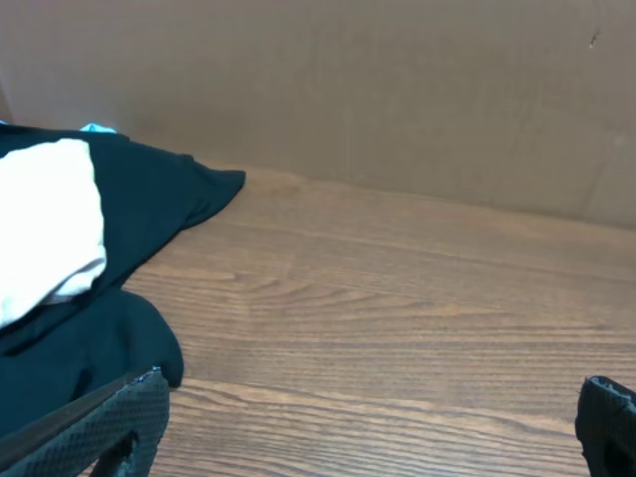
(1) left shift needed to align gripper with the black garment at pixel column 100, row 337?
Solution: Yes.
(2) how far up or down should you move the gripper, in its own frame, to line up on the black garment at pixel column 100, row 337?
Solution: You'd move 11.3 cm down.
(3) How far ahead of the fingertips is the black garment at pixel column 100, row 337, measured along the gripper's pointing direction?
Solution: I'd say 15.8 cm.
